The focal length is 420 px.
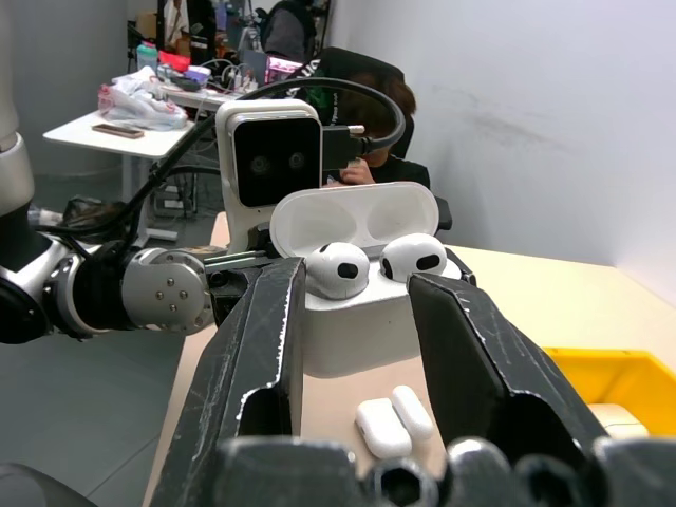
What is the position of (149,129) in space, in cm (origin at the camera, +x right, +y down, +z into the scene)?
(-53.8, -36.1, 122.2)

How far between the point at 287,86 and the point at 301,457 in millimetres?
193

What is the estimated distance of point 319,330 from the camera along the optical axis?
0.113m

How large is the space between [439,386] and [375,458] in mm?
273

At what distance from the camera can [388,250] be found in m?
0.128

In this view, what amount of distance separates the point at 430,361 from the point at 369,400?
0.932ft

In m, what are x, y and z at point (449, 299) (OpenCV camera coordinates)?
(0.021, 0.009, 0.077)

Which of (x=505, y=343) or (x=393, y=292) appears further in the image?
(x=393, y=292)

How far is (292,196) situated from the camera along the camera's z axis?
144 millimetres

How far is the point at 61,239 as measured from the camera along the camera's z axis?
267 mm

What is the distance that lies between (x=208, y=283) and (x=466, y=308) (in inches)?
4.28

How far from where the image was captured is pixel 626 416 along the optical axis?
388 millimetres

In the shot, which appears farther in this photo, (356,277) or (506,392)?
(356,277)

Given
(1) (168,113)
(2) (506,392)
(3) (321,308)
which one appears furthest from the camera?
(1) (168,113)

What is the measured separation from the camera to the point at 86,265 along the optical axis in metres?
0.264

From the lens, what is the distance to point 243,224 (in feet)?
0.641

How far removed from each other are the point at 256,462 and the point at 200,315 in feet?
0.746

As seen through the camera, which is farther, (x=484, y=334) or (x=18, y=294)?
(x=18, y=294)

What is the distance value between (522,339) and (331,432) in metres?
0.297

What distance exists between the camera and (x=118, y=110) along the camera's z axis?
1189mm

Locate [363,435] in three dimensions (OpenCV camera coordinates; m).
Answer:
(0.025, 0.146, 0.332)

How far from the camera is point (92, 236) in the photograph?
10.79 inches

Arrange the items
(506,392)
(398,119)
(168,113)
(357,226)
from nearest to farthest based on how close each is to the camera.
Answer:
1. (506,392)
2. (357,226)
3. (398,119)
4. (168,113)
